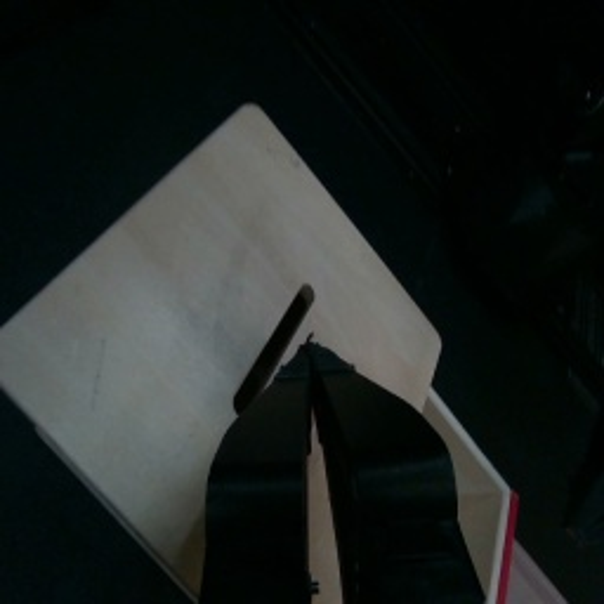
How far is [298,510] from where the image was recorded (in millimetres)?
70

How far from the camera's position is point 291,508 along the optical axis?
7.0 centimetres

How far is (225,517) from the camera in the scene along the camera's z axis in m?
0.07
